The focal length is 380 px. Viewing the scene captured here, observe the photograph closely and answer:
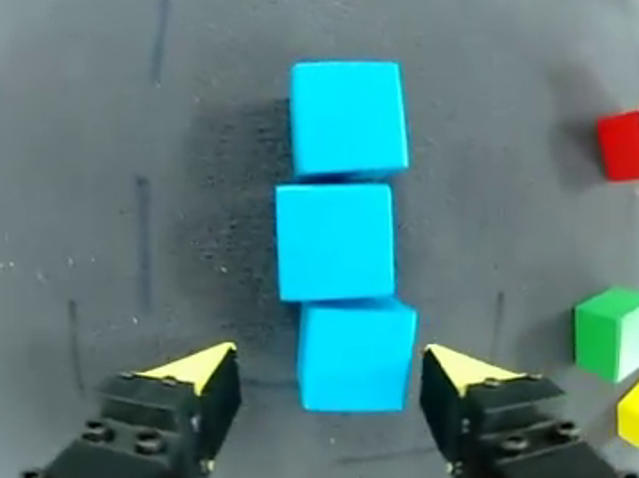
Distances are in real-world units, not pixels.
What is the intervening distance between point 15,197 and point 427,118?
0.533 feet

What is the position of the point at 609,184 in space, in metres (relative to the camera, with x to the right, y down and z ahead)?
(0.135, -0.023, 0.136)

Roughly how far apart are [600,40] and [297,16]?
0.156 metres

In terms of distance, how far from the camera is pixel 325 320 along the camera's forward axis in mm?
93

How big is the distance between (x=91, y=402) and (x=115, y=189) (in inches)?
3.31

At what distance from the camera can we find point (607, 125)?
12.7cm

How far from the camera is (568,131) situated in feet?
0.434

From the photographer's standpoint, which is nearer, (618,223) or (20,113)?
(20,113)

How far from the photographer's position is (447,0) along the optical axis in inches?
4.90

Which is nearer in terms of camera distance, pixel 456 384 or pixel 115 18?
pixel 456 384

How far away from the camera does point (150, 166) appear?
11.7 cm

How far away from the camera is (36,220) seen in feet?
0.372

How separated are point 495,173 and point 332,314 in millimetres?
84

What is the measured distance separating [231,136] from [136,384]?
8.2 centimetres

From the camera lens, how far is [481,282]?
131 millimetres

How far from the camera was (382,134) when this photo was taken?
94 millimetres

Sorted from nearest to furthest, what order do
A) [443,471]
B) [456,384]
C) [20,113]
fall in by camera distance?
1. [456,384]
2. [20,113]
3. [443,471]

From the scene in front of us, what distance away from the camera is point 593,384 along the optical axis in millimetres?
141

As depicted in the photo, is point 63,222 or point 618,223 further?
point 618,223

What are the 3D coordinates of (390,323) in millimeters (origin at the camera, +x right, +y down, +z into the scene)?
(18, 22, 94)

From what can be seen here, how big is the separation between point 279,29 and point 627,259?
0.620 ft

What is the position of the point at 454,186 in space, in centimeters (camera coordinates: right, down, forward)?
(4.8, -1.8, 12.8)

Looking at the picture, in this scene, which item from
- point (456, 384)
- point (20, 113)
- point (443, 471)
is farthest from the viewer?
point (443, 471)
